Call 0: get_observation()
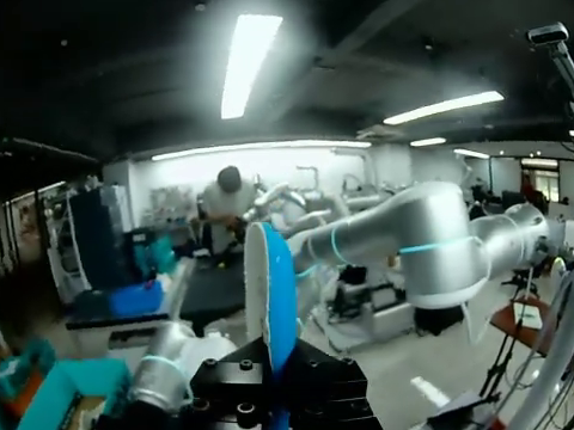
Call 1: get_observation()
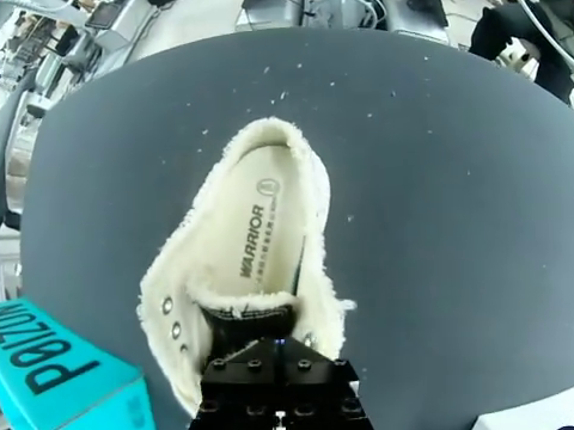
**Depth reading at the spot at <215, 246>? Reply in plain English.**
Estimated at 0.5 feet.

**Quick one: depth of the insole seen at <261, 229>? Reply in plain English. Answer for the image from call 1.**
About 0.6 feet.

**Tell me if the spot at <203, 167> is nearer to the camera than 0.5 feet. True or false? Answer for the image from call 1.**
false

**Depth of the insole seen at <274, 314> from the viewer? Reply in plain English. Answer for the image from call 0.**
I'd estimate 0.3 feet.

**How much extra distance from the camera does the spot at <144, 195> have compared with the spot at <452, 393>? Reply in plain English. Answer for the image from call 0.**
The gap is 11.0 feet.

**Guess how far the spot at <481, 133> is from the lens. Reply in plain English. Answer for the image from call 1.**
The camera is 0.6 feet from the spot at <481, 133>.

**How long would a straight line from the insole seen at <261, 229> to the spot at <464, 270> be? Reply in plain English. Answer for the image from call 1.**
About 0.5 feet.

